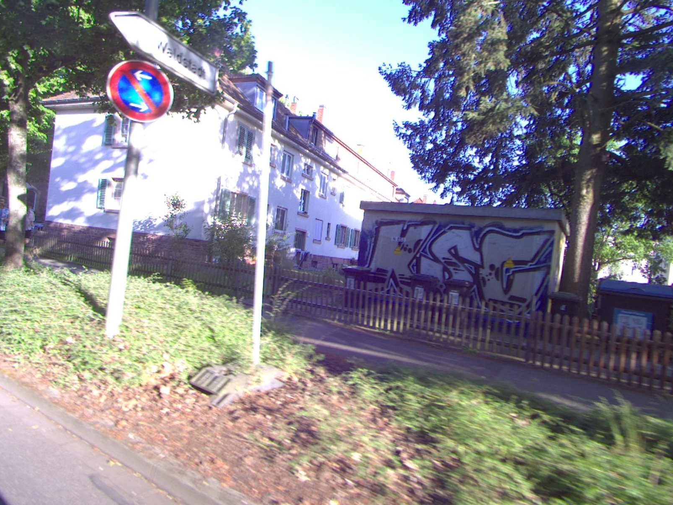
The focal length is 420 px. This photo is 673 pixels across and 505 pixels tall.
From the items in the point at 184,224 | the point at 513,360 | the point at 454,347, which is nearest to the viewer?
the point at 513,360

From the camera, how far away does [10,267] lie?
7443 mm

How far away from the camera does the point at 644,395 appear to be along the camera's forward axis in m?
5.43

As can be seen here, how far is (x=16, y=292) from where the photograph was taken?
17.8ft

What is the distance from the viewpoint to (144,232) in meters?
17.7

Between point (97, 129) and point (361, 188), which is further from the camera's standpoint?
point (361, 188)

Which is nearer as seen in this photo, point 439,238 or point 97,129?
point 439,238

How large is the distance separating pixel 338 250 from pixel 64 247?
17852 mm

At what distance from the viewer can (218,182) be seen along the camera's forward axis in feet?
56.2

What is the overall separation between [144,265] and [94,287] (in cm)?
603

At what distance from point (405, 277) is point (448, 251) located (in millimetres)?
1295

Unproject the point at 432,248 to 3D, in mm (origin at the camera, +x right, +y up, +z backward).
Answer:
(2387, 78, -10284)

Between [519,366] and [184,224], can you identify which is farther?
[184,224]

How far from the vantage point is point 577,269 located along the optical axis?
11.7 meters

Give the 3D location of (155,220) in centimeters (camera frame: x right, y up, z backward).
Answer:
(-764, 129, -1761)

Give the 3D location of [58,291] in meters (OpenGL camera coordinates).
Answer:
(-3.52, -0.48, -5.25)

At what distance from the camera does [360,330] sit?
7.79m

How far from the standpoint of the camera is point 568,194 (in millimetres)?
16712

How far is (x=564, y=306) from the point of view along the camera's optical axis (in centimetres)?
834

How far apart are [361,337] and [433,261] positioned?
391 centimetres

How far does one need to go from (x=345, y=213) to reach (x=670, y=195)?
19.2 metres

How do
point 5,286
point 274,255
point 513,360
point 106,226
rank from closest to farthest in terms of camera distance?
1. point 5,286
2. point 513,360
3. point 274,255
4. point 106,226

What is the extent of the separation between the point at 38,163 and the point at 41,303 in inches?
1015
